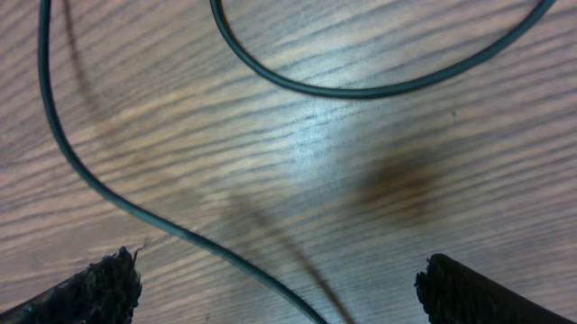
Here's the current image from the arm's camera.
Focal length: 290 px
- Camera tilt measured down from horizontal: 77 deg
